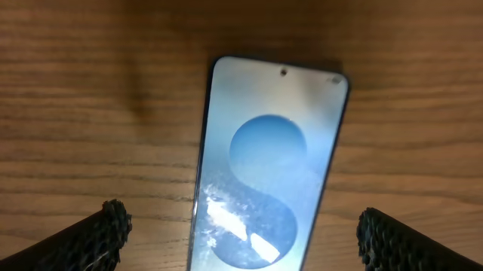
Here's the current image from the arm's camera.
Input: Measured only along the gripper's pointing direction, how far away from the fingertips is the phone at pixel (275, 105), in centimeters?
Output: 5.9
Input: Does the phone appear on the left or right relative to the tool tip?
Output: right
